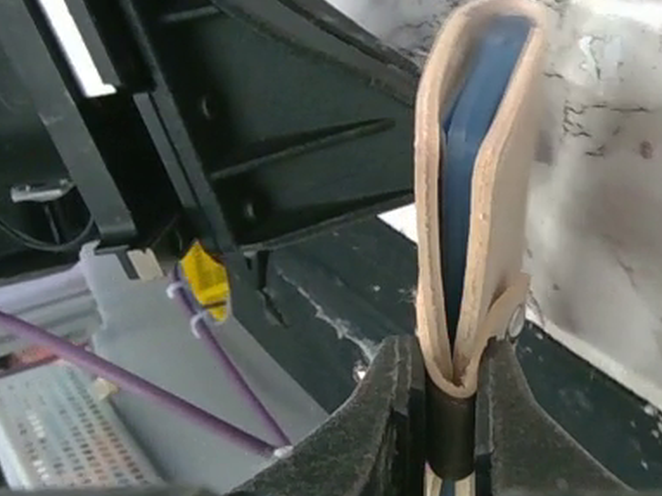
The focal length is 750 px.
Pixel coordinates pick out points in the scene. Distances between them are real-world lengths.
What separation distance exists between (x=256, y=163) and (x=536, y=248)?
8.4cm

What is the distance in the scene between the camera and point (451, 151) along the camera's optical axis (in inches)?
4.73

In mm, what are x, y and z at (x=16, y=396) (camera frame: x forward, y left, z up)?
(861, 322, -157)

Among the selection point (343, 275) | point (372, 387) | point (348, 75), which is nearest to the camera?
point (372, 387)

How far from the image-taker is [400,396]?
108mm

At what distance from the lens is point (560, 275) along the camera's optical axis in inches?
8.39

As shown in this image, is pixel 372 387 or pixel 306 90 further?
pixel 306 90

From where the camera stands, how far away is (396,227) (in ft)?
0.93

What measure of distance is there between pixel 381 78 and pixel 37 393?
0.76 m

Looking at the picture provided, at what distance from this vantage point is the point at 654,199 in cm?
17.6

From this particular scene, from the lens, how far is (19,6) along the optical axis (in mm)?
173

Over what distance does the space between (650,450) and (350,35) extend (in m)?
0.14

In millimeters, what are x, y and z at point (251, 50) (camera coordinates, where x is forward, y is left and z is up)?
(194, 19, 49)

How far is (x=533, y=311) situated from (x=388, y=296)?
3.33 inches

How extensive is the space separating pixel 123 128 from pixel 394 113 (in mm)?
67

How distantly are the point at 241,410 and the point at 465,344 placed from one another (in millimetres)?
398

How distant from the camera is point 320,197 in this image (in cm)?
21.3

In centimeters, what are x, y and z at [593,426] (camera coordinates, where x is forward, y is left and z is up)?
(22.1, -8.1, -5.5)

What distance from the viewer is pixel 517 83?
0.12m

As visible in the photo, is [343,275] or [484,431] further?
[343,275]

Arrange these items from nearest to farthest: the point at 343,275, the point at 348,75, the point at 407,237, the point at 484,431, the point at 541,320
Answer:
1. the point at 484,431
2. the point at 348,75
3. the point at 541,320
4. the point at 407,237
5. the point at 343,275

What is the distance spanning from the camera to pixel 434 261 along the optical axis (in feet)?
0.40
